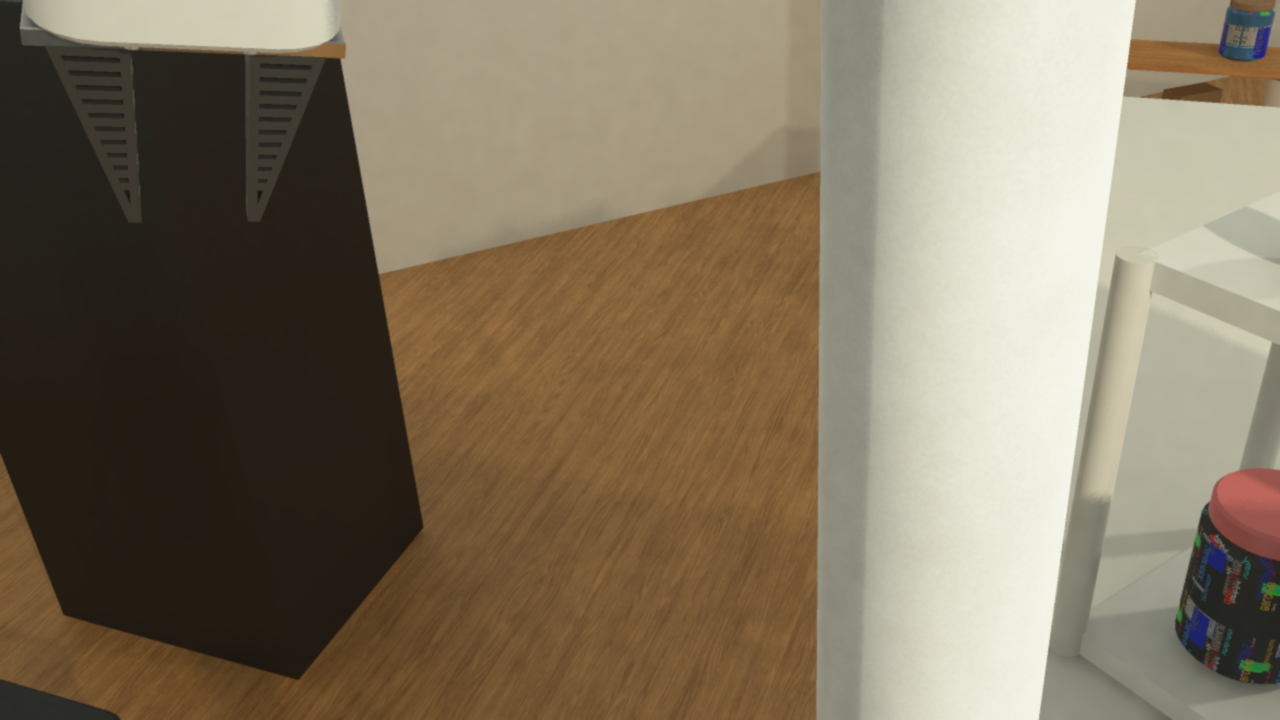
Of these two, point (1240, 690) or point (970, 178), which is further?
point (1240, 690)

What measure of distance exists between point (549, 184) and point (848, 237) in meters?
3.188

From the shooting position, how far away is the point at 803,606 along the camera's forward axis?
2072 mm

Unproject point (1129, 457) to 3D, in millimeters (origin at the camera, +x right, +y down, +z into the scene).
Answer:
(367, 73, 904)

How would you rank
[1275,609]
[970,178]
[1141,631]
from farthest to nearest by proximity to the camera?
[1141,631] → [1275,609] → [970,178]

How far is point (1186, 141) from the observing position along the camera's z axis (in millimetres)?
1430

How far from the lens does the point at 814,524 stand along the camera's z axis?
2259mm

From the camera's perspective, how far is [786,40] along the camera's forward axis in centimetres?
345.0

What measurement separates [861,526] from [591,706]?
1.758m

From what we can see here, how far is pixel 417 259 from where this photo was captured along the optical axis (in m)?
3.275

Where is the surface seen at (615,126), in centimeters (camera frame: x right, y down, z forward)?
(-6.8, -64.7, 334.4)

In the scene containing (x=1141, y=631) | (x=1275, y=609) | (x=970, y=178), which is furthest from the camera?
(x=1141, y=631)

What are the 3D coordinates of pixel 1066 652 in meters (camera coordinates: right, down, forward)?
(0.258, 0.177, 0.730)

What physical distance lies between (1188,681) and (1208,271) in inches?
9.92

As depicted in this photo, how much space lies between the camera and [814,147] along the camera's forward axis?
3.662 metres

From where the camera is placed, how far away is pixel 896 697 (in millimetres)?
238

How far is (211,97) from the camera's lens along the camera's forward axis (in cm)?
157.9

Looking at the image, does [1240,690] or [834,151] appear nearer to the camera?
[834,151]

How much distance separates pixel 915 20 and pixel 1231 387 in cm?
92.0

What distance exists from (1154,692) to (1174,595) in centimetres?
8.2

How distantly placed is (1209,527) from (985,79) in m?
0.577

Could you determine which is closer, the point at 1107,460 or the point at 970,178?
the point at 970,178

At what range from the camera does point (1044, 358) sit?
0.199 metres
